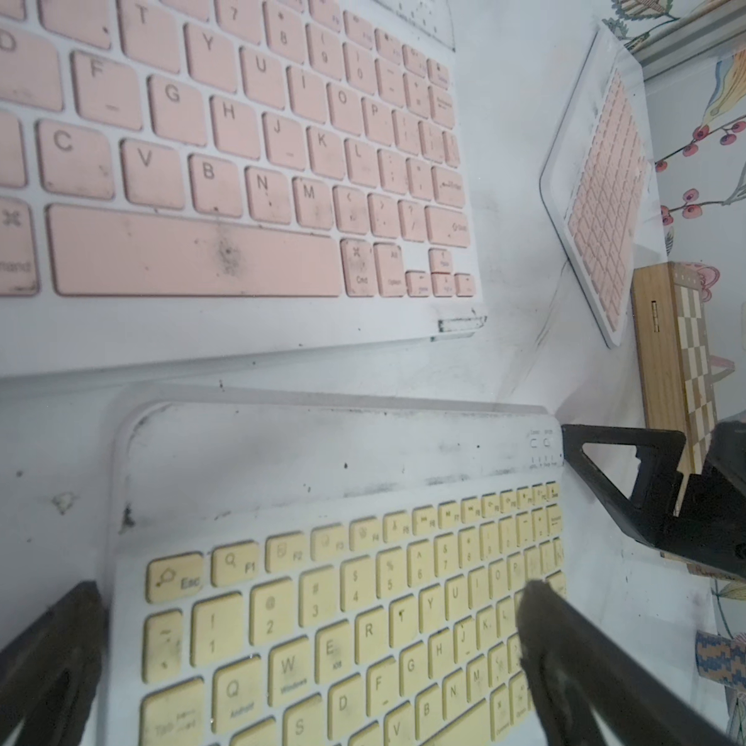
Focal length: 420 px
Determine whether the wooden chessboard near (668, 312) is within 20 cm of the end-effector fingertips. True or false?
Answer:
false
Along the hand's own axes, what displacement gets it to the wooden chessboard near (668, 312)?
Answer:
30.2 cm right / 3.5 cm down / 27.8 cm forward
